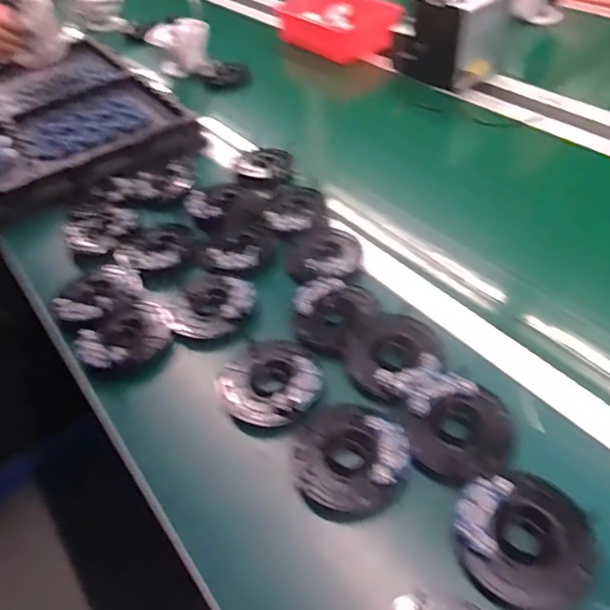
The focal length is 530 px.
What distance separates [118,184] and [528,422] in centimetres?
63.8

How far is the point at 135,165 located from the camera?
2.912 ft

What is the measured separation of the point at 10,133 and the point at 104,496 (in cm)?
72.4

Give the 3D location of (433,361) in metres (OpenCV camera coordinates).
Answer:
(0.129, 0.056, 0.528)

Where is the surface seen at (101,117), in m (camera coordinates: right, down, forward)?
(-0.387, -0.357, 0.999)

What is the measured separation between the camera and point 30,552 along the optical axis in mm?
1084

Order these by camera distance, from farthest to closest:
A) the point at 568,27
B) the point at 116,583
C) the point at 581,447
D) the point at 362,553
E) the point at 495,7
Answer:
the point at 568,27 > the point at 116,583 > the point at 495,7 > the point at 581,447 > the point at 362,553

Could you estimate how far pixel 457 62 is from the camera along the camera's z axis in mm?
948

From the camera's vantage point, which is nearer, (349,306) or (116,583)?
(349,306)

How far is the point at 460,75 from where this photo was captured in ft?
3.163

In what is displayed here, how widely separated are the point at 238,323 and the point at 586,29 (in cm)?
153.8

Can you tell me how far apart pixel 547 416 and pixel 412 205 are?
2.031 ft

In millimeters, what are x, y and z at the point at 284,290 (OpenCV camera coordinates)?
(-27, -19, 691)

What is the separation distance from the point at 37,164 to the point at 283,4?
2.375ft

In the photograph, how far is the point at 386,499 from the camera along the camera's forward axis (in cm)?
45.2

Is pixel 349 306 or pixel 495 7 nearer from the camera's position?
pixel 349 306

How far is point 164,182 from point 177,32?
19.58 inches

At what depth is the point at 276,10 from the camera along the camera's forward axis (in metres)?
1.228

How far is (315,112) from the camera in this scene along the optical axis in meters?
1.408

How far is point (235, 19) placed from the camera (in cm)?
125.4

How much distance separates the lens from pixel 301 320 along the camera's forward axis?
599 mm

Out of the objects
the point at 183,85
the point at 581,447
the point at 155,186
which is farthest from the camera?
the point at 183,85

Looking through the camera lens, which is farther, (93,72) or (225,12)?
(225,12)
